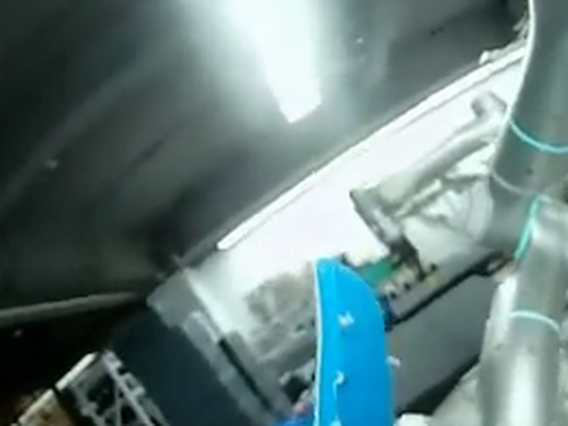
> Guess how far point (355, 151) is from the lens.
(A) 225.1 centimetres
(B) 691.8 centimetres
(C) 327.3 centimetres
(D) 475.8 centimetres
D
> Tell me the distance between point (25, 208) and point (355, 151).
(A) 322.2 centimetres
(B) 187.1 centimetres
A
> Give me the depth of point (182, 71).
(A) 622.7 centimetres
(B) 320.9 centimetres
B
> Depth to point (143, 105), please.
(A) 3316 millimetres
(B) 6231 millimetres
A
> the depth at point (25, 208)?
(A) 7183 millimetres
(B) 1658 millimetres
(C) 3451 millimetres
C
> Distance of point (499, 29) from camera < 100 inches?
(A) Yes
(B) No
B
